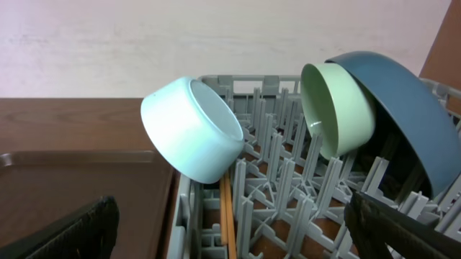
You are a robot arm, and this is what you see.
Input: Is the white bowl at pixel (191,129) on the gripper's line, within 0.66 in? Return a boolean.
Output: False
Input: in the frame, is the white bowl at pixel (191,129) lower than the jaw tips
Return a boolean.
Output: False.
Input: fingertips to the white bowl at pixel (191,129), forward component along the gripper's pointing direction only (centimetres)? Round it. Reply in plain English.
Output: Only counting the approach direction, the white bowl at pixel (191,129) is forward of the fingertip plane by 11 cm.
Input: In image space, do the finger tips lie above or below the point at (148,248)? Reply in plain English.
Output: The finger tips appear above the point at (148,248) in the camera image.
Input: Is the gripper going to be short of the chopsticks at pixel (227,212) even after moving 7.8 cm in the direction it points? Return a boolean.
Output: True
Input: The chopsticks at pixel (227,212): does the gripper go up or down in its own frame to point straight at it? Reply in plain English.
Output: In the gripper frame, pointing straight at the chopsticks at pixel (227,212) requires the gripper to move down.
